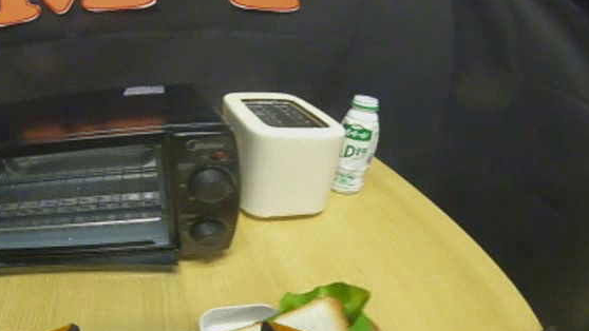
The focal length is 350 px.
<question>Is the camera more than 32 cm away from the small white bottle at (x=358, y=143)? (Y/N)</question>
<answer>Y</answer>
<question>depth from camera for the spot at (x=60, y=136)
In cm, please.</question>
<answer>It's 25.1 cm away.</answer>
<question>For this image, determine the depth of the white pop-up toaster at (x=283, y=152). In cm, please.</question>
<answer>Approximately 41.9 cm.</answer>
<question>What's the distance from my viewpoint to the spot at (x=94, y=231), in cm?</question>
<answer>Depth: 34.3 cm.</answer>
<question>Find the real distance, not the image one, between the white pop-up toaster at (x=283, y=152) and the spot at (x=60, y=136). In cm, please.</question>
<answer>They're about 25.1 cm apart.</answer>
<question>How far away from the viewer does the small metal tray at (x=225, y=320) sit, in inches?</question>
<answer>The camera is 10.7 in from the small metal tray at (x=225, y=320).</answer>
